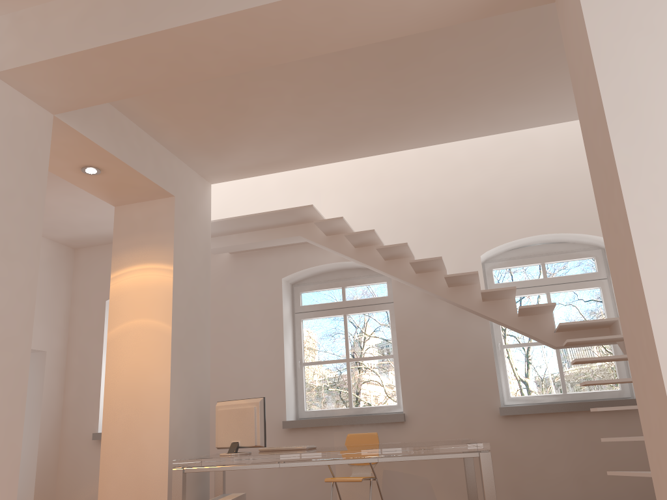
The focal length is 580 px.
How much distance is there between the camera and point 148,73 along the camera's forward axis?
345 centimetres

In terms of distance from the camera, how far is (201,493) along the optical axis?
5.00 meters

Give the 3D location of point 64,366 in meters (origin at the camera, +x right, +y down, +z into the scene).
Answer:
(-3.40, 1.48, 7.31)

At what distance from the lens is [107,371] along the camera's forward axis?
195 inches

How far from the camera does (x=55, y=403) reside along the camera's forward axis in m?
7.07

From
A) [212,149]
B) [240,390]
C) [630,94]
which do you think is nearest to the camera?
[630,94]

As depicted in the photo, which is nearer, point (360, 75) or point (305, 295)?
point (360, 75)

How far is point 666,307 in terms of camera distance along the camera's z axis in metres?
2.07

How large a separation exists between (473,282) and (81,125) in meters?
3.58

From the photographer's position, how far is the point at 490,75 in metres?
4.38

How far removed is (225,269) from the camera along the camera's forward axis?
7.08 meters

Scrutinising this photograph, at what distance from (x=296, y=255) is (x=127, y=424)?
2.81 meters

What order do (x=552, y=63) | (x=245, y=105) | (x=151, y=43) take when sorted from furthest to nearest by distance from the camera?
(x=245, y=105)
(x=552, y=63)
(x=151, y=43)

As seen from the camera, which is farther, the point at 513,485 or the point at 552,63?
the point at 513,485

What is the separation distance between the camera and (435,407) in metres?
5.97

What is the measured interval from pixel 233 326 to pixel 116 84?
12.6 feet

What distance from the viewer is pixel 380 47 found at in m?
3.98

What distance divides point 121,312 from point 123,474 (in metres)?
1.33

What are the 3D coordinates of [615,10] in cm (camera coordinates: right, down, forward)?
(118, -101, 242)

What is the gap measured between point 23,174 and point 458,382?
4.42 meters

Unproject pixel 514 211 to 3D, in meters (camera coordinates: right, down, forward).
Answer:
(1.98, -0.42, 6.29)

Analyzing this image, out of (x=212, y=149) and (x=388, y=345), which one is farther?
(x=388, y=345)

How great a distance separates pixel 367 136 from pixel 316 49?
1921 millimetres
